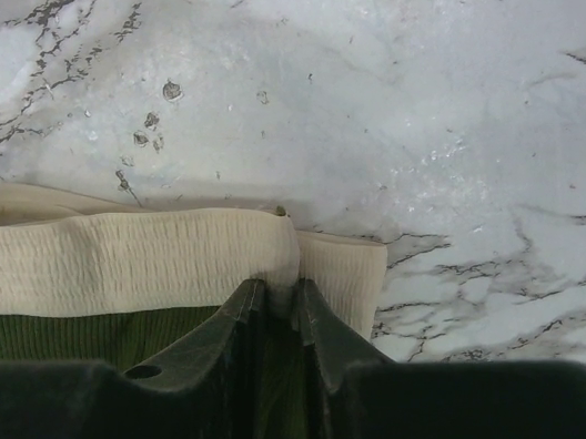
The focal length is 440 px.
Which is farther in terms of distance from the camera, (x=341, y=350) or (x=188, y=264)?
(x=188, y=264)

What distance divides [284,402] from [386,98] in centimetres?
11.8

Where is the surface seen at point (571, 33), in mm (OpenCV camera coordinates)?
(79, -53, 122)

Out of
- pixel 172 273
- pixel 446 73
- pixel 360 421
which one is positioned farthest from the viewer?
pixel 172 273

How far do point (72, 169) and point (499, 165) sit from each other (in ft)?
0.460

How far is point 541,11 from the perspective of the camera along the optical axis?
0.121 meters

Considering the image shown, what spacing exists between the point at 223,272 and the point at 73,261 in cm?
4.9

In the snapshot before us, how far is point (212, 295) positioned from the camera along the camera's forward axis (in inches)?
5.96

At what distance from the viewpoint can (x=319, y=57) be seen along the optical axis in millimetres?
130

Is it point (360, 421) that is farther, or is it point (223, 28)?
point (223, 28)

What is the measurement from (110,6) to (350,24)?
71 millimetres

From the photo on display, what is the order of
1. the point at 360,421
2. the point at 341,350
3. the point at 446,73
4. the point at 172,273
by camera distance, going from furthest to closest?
the point at 172,273
the point at 446,73
the point at 341,350
the point at 360,421

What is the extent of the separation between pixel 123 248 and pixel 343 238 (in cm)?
7.4

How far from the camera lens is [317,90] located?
133 millimetres

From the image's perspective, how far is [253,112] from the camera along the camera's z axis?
0.450 ft

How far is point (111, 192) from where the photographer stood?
0.150 meters

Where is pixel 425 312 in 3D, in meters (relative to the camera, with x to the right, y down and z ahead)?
(0.047, 0.033, 0.154)

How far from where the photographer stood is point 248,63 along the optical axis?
133 millimetres

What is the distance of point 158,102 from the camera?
0.455 ft

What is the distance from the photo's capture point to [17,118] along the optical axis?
0.144 meters

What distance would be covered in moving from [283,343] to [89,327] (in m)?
0.070

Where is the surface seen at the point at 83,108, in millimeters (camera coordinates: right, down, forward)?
(-67, -36, 141)
